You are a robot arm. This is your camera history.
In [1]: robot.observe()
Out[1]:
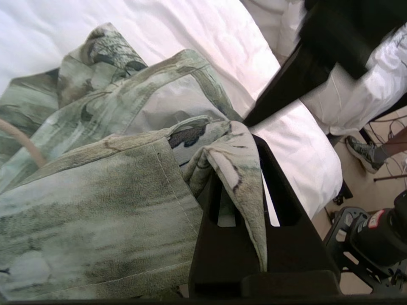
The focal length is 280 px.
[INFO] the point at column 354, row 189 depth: 160.4 cm
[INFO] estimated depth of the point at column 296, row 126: 50.3 cm
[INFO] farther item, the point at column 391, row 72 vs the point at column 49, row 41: the point at column 391, row 72
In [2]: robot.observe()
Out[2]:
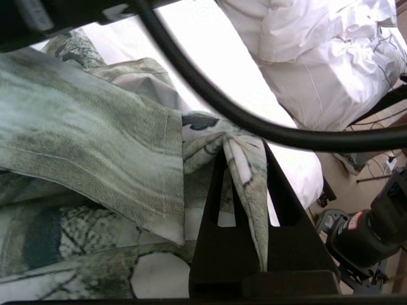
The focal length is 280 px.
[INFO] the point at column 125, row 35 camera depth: 41.7 cm
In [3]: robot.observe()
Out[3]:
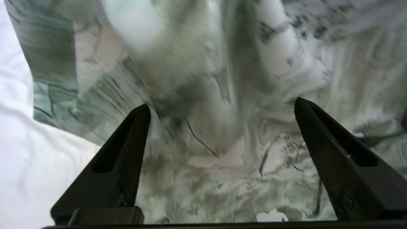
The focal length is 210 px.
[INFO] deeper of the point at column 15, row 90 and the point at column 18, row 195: the point at column 15, row 90
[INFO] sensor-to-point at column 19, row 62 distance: 36.7 cm
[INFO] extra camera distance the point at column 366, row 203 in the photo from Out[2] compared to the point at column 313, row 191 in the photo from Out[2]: 116.0 cm
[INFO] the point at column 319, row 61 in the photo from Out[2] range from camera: 96.0 cm
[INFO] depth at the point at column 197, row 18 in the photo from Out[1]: 47.8 cm
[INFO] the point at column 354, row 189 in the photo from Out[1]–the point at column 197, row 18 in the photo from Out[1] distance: 152.0 cm
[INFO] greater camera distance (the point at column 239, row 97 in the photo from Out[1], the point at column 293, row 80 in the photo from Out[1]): the point at column 239, row 97 in the photo from Out[1]
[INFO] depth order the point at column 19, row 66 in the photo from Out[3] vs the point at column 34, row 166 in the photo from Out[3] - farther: the point at column 19, row 66 in the photo from Out[3]
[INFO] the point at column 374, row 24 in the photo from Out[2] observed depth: 104.5 cm
